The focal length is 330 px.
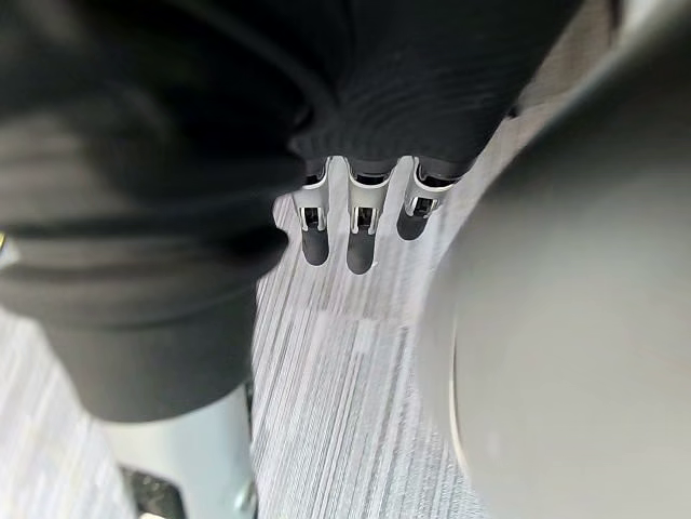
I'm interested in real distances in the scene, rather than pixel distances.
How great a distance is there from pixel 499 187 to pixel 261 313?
2.327 ft

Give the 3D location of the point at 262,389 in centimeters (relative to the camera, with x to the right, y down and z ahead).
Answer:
(-16.7, 26.1, 72.4)

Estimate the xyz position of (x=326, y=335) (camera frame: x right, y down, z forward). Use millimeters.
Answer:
(-23, 132, 678)

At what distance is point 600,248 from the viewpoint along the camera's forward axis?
0.12 meters

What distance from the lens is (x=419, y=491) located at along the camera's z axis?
1.724 ft

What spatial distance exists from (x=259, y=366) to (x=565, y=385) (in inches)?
27.21

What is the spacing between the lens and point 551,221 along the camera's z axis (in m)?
0.14

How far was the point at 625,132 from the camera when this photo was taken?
12.3 cm

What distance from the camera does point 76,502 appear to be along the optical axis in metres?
0.95

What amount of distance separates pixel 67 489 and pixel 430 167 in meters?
1.43

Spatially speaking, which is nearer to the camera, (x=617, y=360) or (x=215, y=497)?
(x=215, y=497)

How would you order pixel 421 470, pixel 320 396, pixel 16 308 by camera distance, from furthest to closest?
pixel 320 396 → pixel 421 470 → pixel 16 308

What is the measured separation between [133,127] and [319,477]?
0.70 meters

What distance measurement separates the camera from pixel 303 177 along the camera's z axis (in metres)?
0.06

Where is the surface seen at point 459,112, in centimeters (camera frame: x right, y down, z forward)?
(2.4, -3.2, 6.5)

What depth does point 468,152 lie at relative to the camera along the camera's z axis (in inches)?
3.41

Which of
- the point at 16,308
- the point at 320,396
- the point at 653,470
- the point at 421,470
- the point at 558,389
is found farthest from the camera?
the point at 320,396

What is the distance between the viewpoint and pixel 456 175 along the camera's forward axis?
0.369ft

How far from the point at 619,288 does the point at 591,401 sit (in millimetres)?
44

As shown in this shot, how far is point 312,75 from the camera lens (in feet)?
0.16

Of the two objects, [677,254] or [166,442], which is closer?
[166,442]

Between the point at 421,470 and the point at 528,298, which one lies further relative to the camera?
the point at 421,470

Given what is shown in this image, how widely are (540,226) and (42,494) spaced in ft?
5.27
